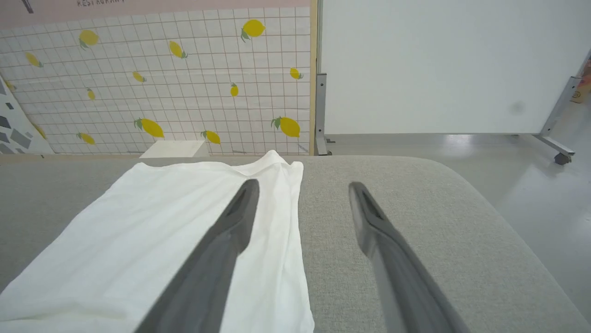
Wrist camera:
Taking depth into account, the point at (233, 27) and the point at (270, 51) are 14.1 centimeters apart.
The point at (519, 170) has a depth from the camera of 97.6 centimeters.
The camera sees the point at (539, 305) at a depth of 22.1 centimeters.
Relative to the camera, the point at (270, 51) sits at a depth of 77.9 centimeters.
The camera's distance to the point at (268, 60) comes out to 79.7 centimeters.
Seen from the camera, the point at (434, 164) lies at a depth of 44.8 centimeters.
